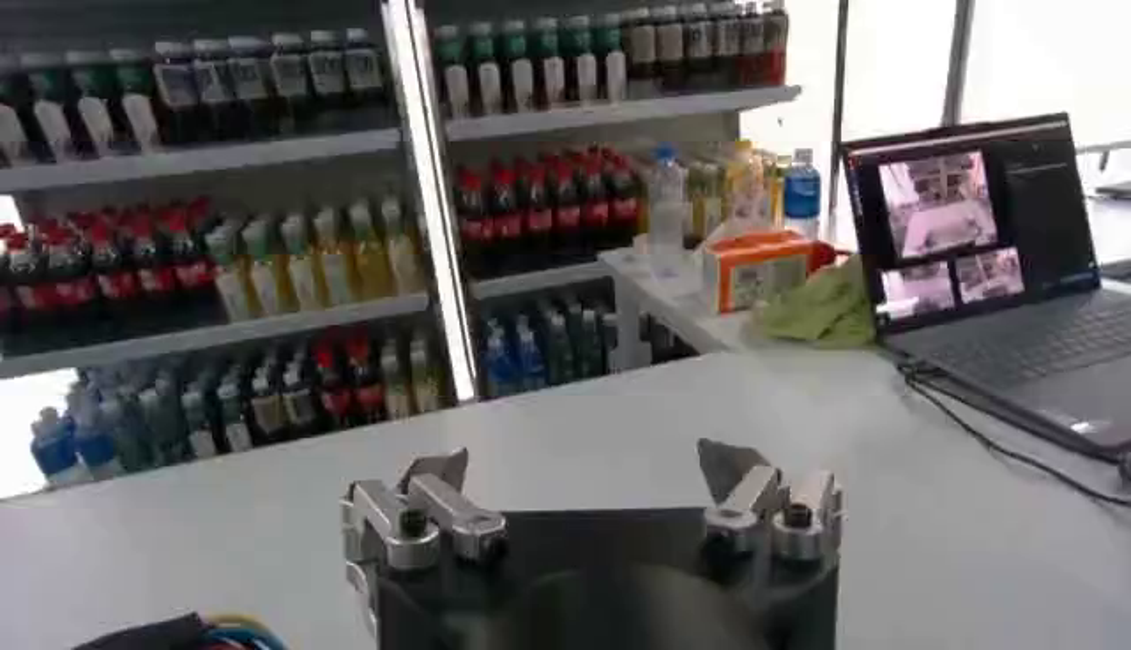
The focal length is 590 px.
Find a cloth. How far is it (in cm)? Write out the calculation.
Pixel: (819, 315)
Edges: (754, 321), (869, 298)
Apparent size = √((869 − 754)² + (321 − 298)²) = 117 px
Real size ≈ 14.0 cm
Distance from the camera = focal length × real size ÷ apparent size = 590 × 14.0 ÷ 117 = 70.6 cm
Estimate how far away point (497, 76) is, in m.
1.285
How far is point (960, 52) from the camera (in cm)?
211.7
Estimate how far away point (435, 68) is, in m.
1.224
